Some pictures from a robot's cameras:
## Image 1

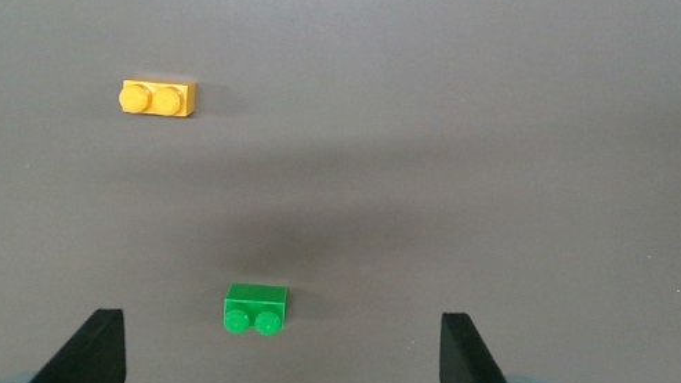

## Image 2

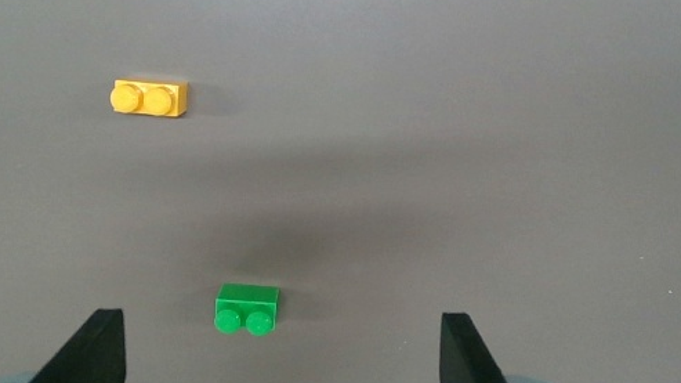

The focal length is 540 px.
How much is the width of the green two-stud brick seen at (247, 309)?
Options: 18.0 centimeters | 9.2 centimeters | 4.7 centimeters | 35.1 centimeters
4.7 centimeters
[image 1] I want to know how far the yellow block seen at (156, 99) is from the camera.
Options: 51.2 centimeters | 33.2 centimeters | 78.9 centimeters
51.2 centimeters
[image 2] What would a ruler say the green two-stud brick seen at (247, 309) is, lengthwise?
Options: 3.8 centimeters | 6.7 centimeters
6.7 centimeters
